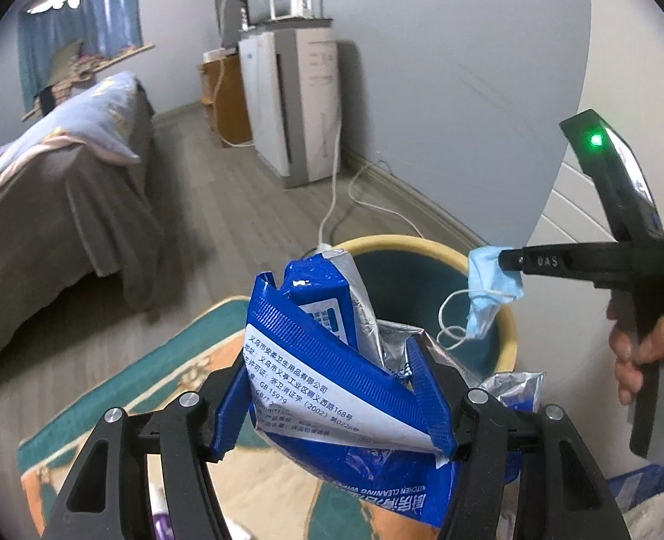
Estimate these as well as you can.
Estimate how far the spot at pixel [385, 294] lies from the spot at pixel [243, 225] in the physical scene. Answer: 585mm
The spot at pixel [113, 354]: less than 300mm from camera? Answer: no
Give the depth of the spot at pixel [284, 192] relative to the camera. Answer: 966mm
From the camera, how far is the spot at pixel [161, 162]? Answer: 1326mm
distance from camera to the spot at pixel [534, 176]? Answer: 441mm
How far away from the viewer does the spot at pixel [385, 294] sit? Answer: 418mm
